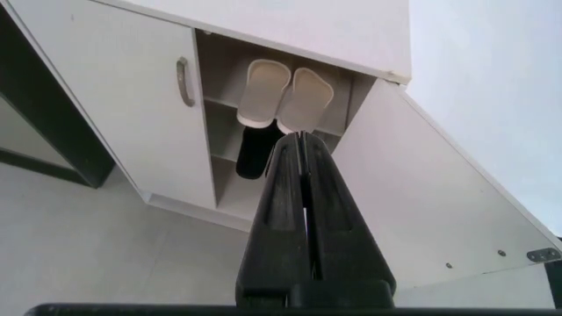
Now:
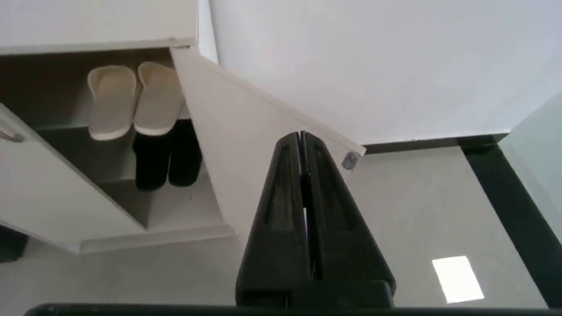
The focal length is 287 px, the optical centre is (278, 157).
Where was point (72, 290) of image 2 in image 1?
[131, 234]
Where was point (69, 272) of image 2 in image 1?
[134, 217]
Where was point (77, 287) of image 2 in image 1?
[136, 233]
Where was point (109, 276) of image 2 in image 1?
[165, 234]
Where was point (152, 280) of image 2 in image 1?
[201, 254]
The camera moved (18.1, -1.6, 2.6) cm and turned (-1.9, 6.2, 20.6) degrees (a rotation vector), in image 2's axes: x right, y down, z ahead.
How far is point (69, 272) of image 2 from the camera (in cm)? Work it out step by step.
Match in image 1: (134, 217)
Lens distortion: small
Without the rotation = (134, 217) rotated by (1.9, -6.2, -20.6) degrees = (126, 265)
Disparity in x = 126 - 69 = 57 px
Pixels from centre = 126 - 278 = -152 px
Depth = (focal length * move right - pixels from centre * move ahead) / disparity = (287 * 18.1 - (-152) * 2.6) / 57 = (5194.7 - (-395.2)) / 57 = 5589.9 / 57 = 98.1 cm
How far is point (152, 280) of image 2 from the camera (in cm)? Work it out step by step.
Match in image 1: (201, 254)
Lens distortion: small
Without the rotation = (201, 254) rotated by (1.9, -6.2, -20.6) degrees = (207, 273)
Disparity in x = 207 - 152 = 55 px
Pixels from centre = 207 - 278 = -71 px
Depth = (focal length * move right - pixels from centre * move ahead) / disparity = (287 * 18.1 - (-71) * 2.6) / 55 = (5194.7 - (-184.6)) / 55 = 5379.3 / 55 = 97.8 cm
